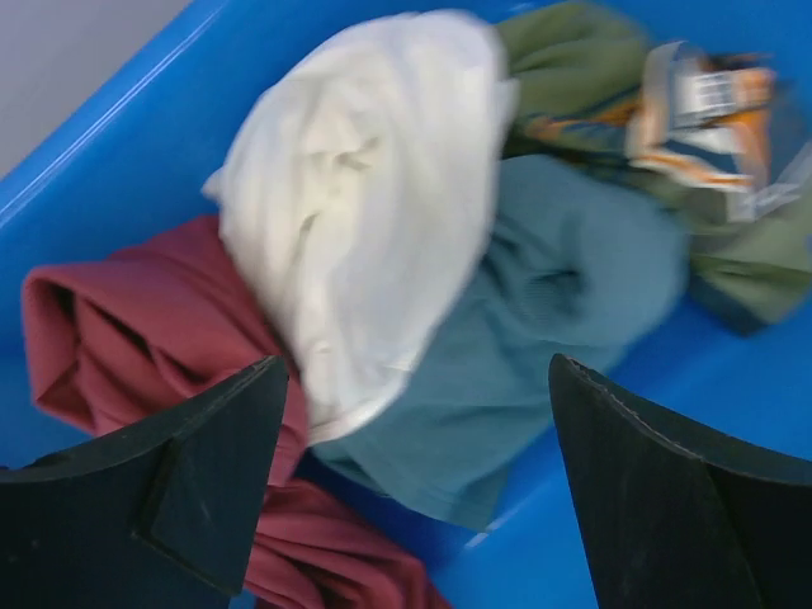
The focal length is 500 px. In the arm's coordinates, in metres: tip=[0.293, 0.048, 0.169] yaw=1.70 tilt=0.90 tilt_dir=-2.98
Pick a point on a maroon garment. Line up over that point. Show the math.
Maroon garment: at (128, 319)
Going straight down, the gripper lands at: (422, 356)
Gap right in the image ≈ -0.126 m
Gap up in the image ≈ 0.015 m
Image right, in the arm's axes = (cos(yaw), sin(yaw)) = (cos(1.70), sin(1.70)) = (-0.129, 0.992)
Image up, in the arm's axes = (-sin(yaw), cos(yaw)) = (-0.992, -0.129)
Move = gap right × image right + gap up × image up = -0.126 × (-0.129, 0.992) + 0.015 × (-0.992, -0.129) = (0.001, -0.127) m
Goal = tip + move = (0.293, 0.048) + (0.001, -0.127) = (0.294, -0.079) m
Length of the move = √(0.001² + (-0.127)²) = 0.127 m
Lined up before moving (within 0.02 m)? 0.127 ≥ 0.02, so no
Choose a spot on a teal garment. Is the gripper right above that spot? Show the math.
Teal garment: at (558, 281)
Going straight down, the gripper lands at: (422, 356)
Gap right in the image ≈ 0.056 m
Gap up in the image ≈ 0.030 m
Image right, in the arm's axes = (cos(yaw), sin(yaw)) = (cos(1.70), sin(1.70)) = (-0.129, 0.992)
Image up, in the arm's axes = (-sin(yaw), cos(yaw)) = (-0.992, -0.129)
Move = gap right × image right + gap up × image up = 0.056 × (-0.129, 0.992) + 0.030 × (-0.992, -0.129) = (-0.037, 0.052) m
Goal = tip + move = (0.293, 0.048) + (-0.037, 0.052) = (0.256, 0.100) m
Length of the move = √((-0.037)² + 0.052²) = 0.064 m
Lined up (within 0.02 m)? 0.064 ≥ 0.02, so no
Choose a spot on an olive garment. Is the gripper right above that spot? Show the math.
Olive garment: at (571, 65)
Going straight down, the gripper lands at: (422, 356)
Gap right in the image ≈ 0.064 m
Gap up in the image ≈ 0.124 m
Image right, in the arm's axes = (cos(yaw), sin(yaw)) = (cos(1.70), sin(1.70)) = (-0.129, 0.992)
Image up, in the arm's axes = (-sin(yaw), cos(yaw)) = (-0.992, -0.129)
Move = gap right × image right + gap up × image up = 0.064 × (-0.129, 0.992) + 0.124 × (-0.992, -0.129) = (-0.131, 0.047) m
Goal = tip + move = (0.293, 0.048) + (-0.131, 0.047) = (0.162, 0.095) m
Length of the move = √((-0.131)² + 0.047²) = 0.139 m
Lined up (within 0.02 m)? 0.139 ≥ 0.02, so no
